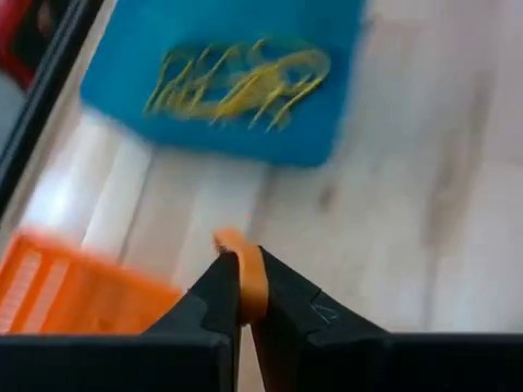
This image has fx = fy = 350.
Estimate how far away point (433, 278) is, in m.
0.21
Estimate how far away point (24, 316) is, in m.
0.26
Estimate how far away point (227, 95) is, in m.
0.29
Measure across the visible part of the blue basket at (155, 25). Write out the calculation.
Physical span ≈ 18.8 cm
Edge pixels: (99, 44), (346, 86)
Span in pixels = √((346 - 99)² + (86 - 44)²) = 251 px
